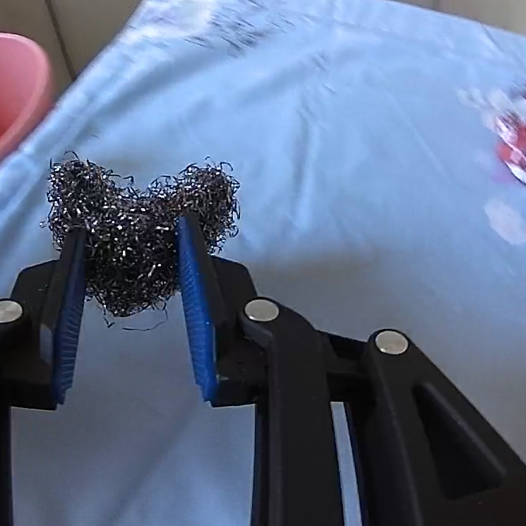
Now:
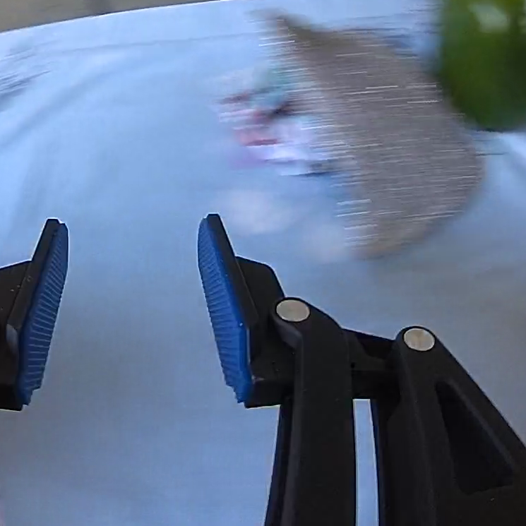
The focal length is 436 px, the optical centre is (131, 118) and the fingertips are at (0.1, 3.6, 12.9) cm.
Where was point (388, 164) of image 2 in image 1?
out of view
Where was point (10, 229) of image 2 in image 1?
[277, 188]
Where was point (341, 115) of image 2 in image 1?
out of view
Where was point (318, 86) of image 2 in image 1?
out of view
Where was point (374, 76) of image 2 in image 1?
out of view
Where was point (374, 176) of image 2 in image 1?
out of view
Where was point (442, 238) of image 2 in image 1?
out of view
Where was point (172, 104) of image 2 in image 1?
[432, 104]
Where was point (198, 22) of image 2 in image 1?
[442, 32]
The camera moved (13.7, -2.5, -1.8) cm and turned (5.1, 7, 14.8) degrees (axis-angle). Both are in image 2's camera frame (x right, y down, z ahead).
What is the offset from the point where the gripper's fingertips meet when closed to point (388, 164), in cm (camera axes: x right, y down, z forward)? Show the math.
Same point in image 1: out of view, so can't triangulate
Estimated depth ~ 17.1 cm
Right of the camera ~ 11.6 cm
Down from the camera ~ 2.1 cm
Offset = (right, down, depth) - fingertips = (11.6, 2.1, 17.1) - (0.1, 3.6, 12.9) = (11.5, -1.5, 4.2) cm
Would the fingertips close on that exact spot? no
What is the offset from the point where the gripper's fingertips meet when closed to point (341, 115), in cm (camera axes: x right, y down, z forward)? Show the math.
Same point in image 1: out of view, so can't triangulate
Estimated depth ~ 17.9 cm
Right of the camera ~ 9.4 cm
Down from the camera ~ -0.2 cm
Offset = (right, down, depth) - fingertips = (9.4, -0.2, 17.9) - (0.1, 3.6, 12.9) = (9.3, -3.8, 5.0) cm
Would the fingertips close on that exact spot? no
